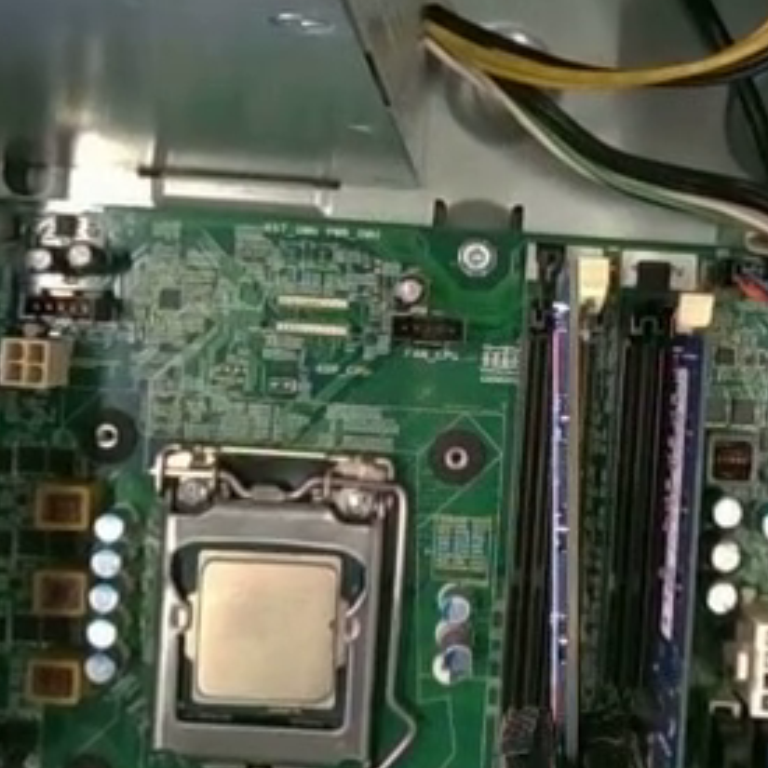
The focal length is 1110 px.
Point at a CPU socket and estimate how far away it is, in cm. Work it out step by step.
Position in the image: (283, 543)
Edge pixels: (164, 616), (393, 618)
Apparent size = sqrt((393 - 164)^2 + (618 - 616)^2) = 229 px
True size: about 4.8 cm
Depth = focal length * true size / apparent size = 1110 * 4.8 / 229 = 23.3 cm
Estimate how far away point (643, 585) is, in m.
0.226
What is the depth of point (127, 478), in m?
0.237
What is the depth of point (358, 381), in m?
0.239
